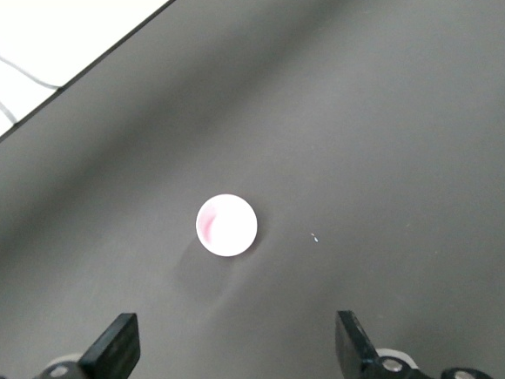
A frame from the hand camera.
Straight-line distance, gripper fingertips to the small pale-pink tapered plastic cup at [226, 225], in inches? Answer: 11.6 in, roughly.
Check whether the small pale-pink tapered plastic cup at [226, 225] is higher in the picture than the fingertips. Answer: Yes.
